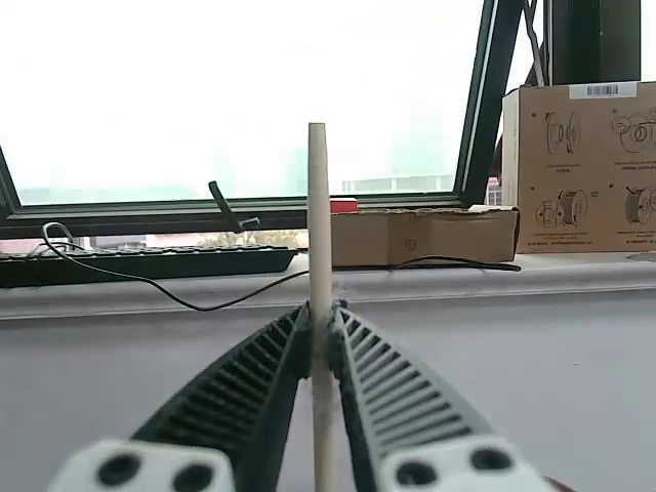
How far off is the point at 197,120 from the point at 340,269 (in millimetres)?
401

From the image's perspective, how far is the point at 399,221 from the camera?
16.53 inches

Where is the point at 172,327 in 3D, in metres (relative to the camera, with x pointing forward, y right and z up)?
(0.437, -0.146, -0.074)

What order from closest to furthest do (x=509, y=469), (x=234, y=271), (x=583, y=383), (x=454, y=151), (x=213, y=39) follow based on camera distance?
(x=509, y=469), (x=234, y=271), (x=583, y=383), (x=213, y=39), (x=454, y=151)

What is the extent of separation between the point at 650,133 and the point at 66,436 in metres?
0.654

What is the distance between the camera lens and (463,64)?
73.3cm

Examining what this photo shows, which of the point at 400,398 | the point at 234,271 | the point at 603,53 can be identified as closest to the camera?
the point at 400,398

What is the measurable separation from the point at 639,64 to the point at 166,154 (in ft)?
2.131

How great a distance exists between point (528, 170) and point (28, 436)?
0.556 meters

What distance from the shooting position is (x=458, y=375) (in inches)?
18.80

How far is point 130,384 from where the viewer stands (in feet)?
1.438

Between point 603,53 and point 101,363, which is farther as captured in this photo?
point 603,53

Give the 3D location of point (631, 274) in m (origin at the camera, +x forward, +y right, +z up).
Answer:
(0.444, 0.290, -0.025)

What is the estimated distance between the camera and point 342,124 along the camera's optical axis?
733 millimetres

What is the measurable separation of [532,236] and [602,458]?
25.8 centimetres

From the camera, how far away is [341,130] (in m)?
0.737

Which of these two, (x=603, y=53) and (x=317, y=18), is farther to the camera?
(x=317, y=18)

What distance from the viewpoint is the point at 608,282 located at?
446mm

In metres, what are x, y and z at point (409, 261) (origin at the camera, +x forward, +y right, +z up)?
(0.426, 0.075, -0.012)

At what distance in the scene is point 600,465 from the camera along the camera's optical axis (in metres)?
0.509

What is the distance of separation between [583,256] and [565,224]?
0.039 metres

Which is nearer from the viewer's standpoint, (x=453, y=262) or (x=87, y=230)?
(x=453, y=262)

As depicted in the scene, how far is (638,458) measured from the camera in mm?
515
